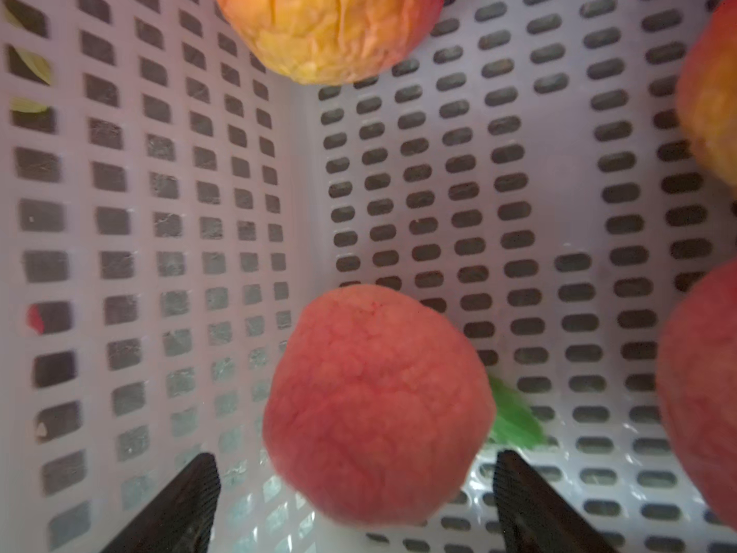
How far is the white basket seen at [554, 245] from where the picture was taken, in cm? Round it.
Answer: around 12cm
The white basket seen at [554, 245], left or right of the fingertips, and how much, in cm? Round it.
Answer: 7cm right
Point the gripper at the white basket seen at [554, 245]: going by the camera picture, up or down?
Answer: up
